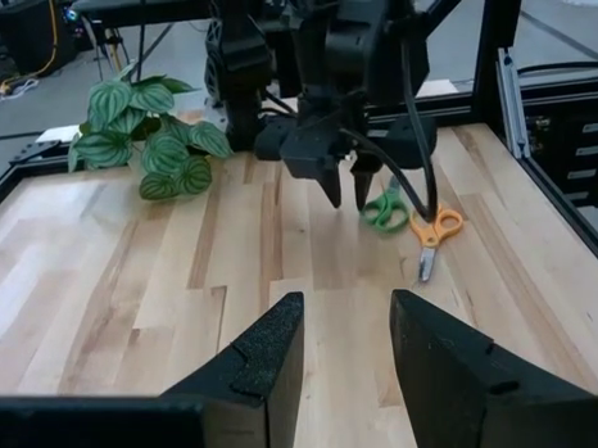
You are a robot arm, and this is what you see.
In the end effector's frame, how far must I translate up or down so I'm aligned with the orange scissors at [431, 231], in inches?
down 3.7
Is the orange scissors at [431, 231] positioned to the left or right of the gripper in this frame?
right
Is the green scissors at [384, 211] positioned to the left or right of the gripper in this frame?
right
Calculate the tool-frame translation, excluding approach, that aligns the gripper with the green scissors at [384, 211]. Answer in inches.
right 3.0, then down 3.3
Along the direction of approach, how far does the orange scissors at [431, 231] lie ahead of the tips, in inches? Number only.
12.7
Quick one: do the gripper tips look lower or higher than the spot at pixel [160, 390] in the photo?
higher
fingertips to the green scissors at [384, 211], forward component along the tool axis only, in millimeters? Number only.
364
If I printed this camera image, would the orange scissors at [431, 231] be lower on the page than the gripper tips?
no
